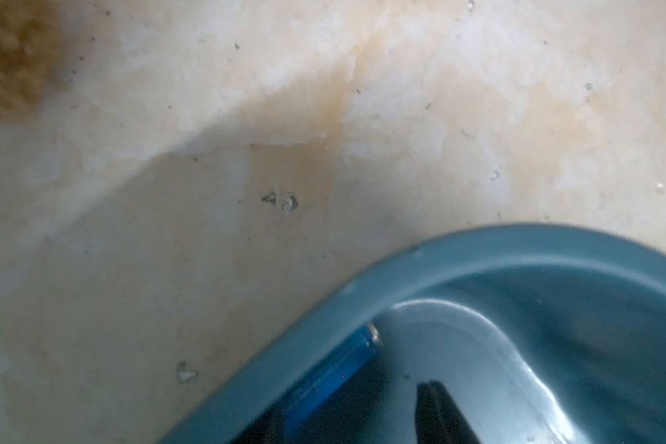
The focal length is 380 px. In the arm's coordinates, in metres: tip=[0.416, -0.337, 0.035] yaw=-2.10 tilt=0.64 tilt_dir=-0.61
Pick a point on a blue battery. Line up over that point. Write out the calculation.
Blue battery: pixel (330, 380)
Going straight down, the gripper lands at: (358, 383)
Gap right in the picture: about -0.008 m
Gap up in the picture: about 0.002 m
Picture right, in the arm's axes = (cos(yaw), sin(yaw)) = (cos(-2.10), sin(-2.10)) = (-0.505, -0.863)
Picture up, in the arm's axes = (-sin(yaw), cos(yaw)) = (0.863, -0.505)
Move = gap right * picture right + gap up * picture up = -0.008 * (-0.505, -0.863) + 0.002 * (0.863, -0.505) = (0.006, 0.006) m
New position = tip + move = (0.416, -0.337) + (0.006, 0.006) = (0.422, -0.331) m
Length of the move = sqrt(0.006^2 + 0.006^2) = 0.008 m
Lined up already (within 0.02 m)? 0.008 < 0.02, so yes
